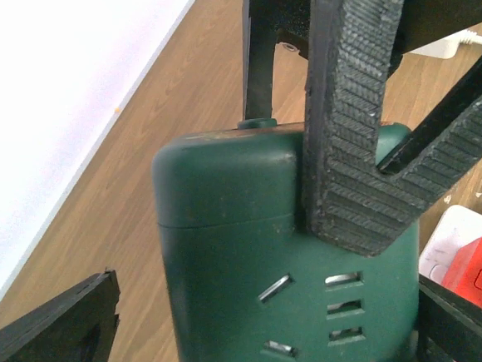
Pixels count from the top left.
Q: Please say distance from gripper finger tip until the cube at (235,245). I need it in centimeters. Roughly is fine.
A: approx. 4 centimeters
